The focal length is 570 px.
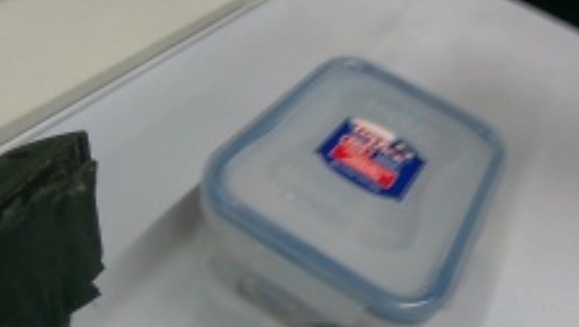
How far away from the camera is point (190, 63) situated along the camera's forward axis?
1.047ft

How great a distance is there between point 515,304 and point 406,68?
179mm

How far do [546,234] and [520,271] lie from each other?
1.35 inches

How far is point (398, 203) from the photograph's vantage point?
0.657 ft

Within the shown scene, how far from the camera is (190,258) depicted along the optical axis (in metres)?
0.228

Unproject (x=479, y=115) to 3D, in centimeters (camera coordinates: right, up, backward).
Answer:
(12.0, 3.0, -35.0)

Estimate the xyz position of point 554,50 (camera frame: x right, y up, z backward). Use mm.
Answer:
(217, 92, -446)

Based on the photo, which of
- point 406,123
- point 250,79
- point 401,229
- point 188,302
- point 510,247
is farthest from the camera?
point 250,79

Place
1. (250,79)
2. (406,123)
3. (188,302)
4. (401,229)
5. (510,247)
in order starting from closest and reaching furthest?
1. (401,229)
2. (188,302)
3. (406,123)
4. (510,247)
5. (250,79)

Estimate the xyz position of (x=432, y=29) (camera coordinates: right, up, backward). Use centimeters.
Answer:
(10.9, 10.2, -42.0)

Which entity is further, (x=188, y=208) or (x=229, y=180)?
(x=188, y=208)

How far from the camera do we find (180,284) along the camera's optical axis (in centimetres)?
21.7

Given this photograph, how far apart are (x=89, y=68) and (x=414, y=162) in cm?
16.2

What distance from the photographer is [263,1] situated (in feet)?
1.269

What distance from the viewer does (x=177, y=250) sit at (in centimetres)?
22.9

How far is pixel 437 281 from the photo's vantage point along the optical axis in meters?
0.182

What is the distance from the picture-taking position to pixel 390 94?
9.88 inches

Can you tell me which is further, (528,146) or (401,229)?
(528,146)

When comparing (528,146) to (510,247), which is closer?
(510,247)

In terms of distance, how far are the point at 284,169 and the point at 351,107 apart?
0.053 metres

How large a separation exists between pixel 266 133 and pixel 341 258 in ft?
0.195

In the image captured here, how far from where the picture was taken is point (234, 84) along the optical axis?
31.5 centimetres

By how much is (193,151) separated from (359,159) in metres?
0.092
